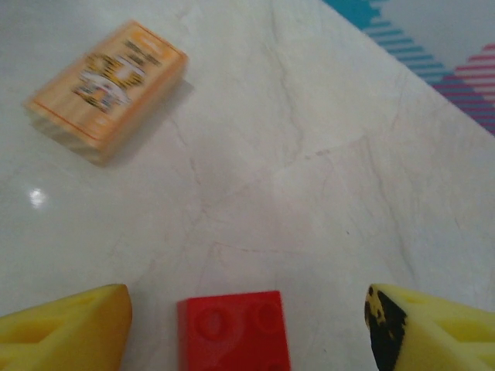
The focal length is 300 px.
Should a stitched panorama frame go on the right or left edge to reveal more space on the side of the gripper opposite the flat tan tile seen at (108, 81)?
right
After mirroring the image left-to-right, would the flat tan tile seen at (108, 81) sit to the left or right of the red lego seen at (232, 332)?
right
